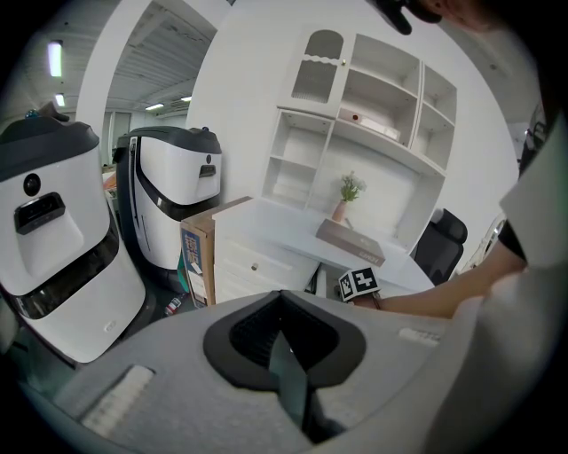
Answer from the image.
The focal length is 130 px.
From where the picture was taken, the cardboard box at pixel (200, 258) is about 53 cm away.
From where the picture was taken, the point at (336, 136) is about 76 cm away.
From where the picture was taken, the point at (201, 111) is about 90 cm away.
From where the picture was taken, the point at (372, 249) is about 46 cm away.
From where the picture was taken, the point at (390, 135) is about 47 cm away.
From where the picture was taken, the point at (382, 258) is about 41 cm away.
